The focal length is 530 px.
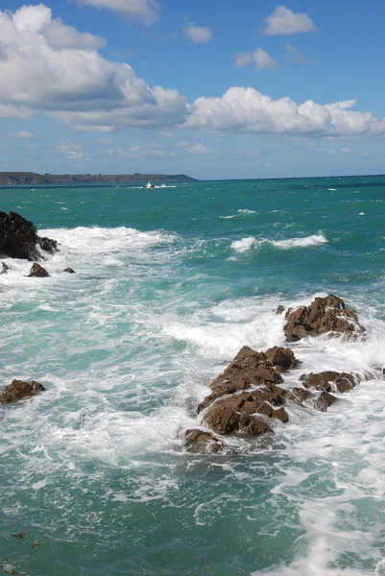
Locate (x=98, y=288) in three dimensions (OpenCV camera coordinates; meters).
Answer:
(-5.07, 0.03, 28.64)

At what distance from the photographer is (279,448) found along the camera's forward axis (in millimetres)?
12672

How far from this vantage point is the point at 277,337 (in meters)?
20.4

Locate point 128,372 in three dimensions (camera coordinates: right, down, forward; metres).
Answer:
(-2.14, 2.79, 17.67)

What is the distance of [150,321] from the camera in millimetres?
22781

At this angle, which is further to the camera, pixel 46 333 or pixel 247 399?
pixel 46 333

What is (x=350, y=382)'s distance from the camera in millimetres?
16078

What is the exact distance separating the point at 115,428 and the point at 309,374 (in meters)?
6.02

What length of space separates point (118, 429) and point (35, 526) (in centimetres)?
402

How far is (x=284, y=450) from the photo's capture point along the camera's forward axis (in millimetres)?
12570

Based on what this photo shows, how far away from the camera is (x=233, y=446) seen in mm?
12695

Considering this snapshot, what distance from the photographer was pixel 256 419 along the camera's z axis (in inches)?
535

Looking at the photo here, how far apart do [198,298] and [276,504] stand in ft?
54.1

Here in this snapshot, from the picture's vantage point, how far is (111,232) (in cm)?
5241

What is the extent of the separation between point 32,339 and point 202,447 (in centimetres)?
1047

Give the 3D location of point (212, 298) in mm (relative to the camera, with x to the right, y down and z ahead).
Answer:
(1005, 502, 26484)

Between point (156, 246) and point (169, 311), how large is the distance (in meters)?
20.8

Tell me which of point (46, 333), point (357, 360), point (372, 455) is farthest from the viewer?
point (46, 333)

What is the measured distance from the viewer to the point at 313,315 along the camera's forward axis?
67.9ft

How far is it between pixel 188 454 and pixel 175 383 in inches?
170

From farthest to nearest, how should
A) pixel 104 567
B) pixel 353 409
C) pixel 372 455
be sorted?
pixel 353 409, pixel 372 455, pixel 104 567

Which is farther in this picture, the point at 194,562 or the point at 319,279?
the point at 319,279

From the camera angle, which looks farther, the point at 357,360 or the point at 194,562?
the point at 357,360
